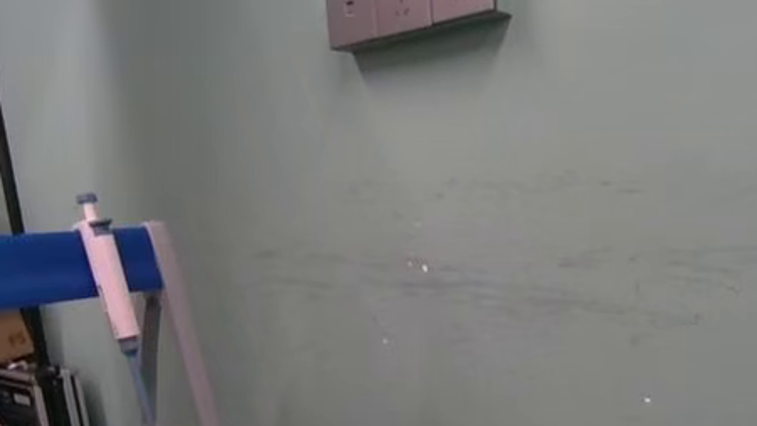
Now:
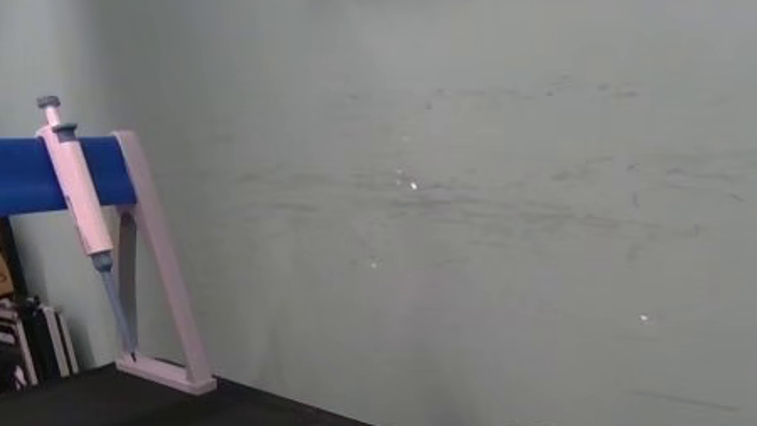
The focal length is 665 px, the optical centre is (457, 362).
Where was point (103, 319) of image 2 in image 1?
[118, 382]
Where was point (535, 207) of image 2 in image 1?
[542, 293]
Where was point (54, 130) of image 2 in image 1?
[90, 225]
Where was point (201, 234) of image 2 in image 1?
[217, 306]
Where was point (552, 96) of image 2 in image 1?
[558, 190]
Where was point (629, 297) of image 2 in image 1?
[633, 380]
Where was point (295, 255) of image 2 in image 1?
[309, 328]
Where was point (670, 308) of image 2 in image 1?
[672, 393]
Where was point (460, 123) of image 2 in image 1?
[470, 212]
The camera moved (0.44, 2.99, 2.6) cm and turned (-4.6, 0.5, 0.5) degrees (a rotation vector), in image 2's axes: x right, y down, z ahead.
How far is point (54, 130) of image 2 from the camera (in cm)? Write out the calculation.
In image 1: (90, 225)
Lens distortion: small
With the camera's turn undone = (90, 225) rotated by (4.6, -0.5, -0.5) degrees = (73, 171)
Shift in y = 171 - 130 = 41 px
Pixels from centre = 171 - 362 = -191 px
Depth = (focal length * move down - pixels from centre * move ahead) / shift = (665 * 2.99 - (-191) * 2.6) / 41 = (1988.35 - (-496.6)) / 41 = 2484.95 / 41 = 60.6 cm
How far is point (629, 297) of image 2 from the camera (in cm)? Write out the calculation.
In image 1: (633, 380)
Lens distortion: small
With the camera's turn undone = (633, 380) rotated by (4.6, -0.5, -0.5) degrees = (627, 325)
Shift in y = 325 - 297 = 28 px
Pixels from centre = 325 - 362 = -37 px
Depth = (focal length * move down - pixels from centre * move ahead) / shift = (665 * 2.99 - (-37) * 2.6) / 28 = (1988.35 - (-96.2)) / 28 = 2084.55 / 28 = 74.4 cm
